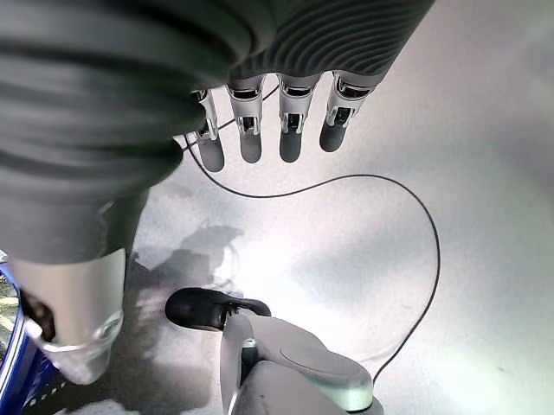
Question: Nearer to camera: the point at (245, 384), or the point at (531, 303)?
Answer: point at (245, 384)

Question: nearer the camera? the point at (155, 294) or the point at (305, 383)
Answer: point at (305, 383)

Question: Which of the point at (316, 169) or the point at (201, 327) is the shorter distance from the camera?
Answer: point at (201, 327)

Question: Distance from camera to the point at (444, 388): does it exceed 100 centimeters? True or false?
Answer: False

Question: How far apart are the point at (305, 383) and the point at (444, 388) in real space, point to point, in centimeters? Leave out the unit.
Answer: 57.5

